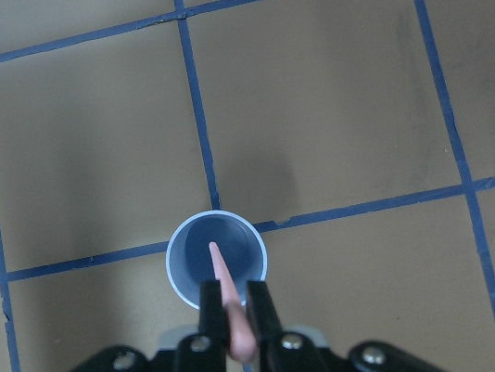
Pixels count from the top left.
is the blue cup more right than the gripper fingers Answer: yes
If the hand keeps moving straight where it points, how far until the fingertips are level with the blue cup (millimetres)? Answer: 242 millimeters
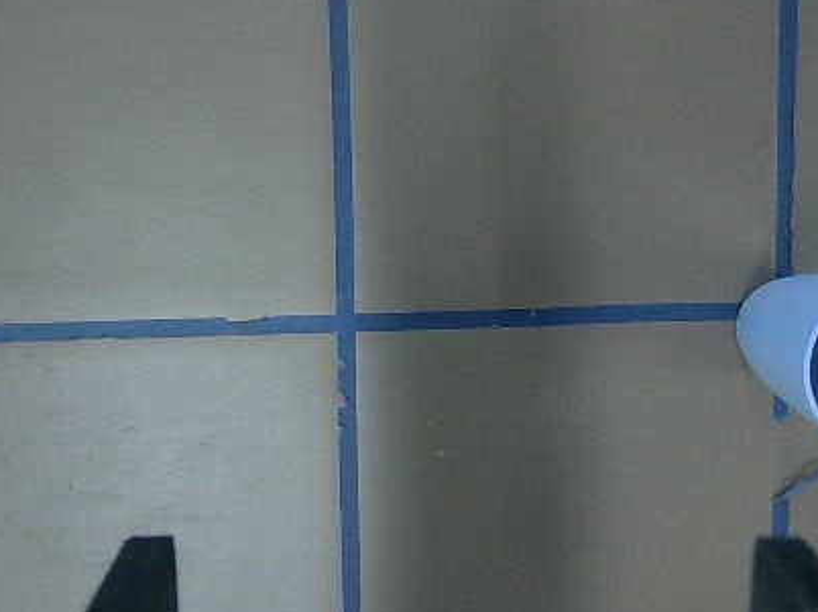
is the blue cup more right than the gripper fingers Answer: yes
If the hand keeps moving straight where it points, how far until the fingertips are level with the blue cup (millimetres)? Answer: 261 millimeters
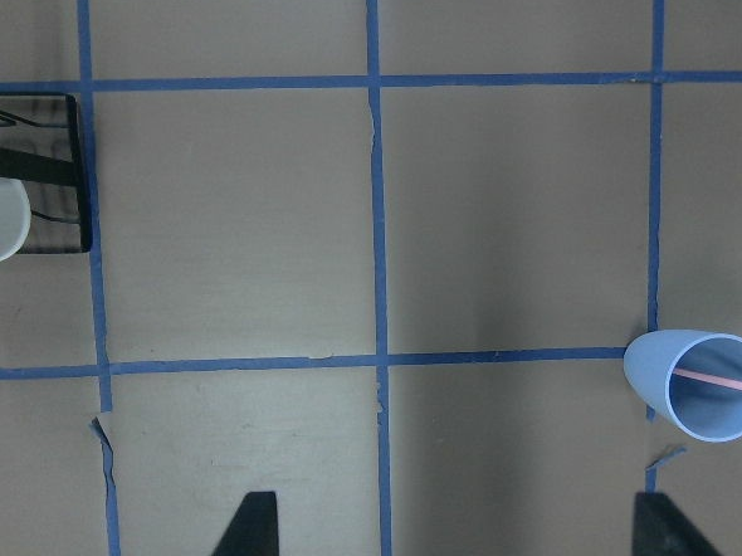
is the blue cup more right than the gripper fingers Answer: yes
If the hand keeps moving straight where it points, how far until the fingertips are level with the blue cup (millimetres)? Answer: 293 millimeters
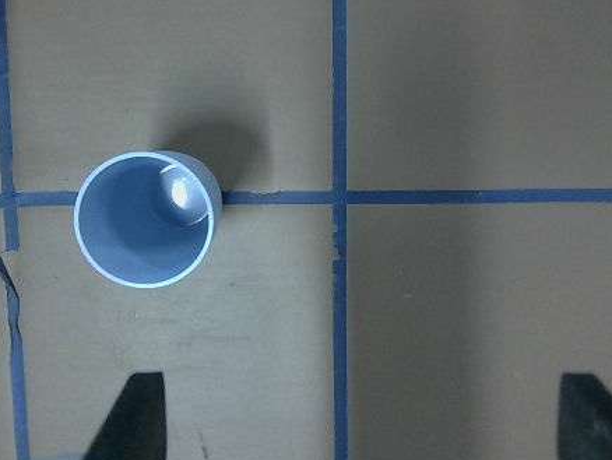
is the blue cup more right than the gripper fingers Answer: no
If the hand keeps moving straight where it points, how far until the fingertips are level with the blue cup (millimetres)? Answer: 298 millimeters
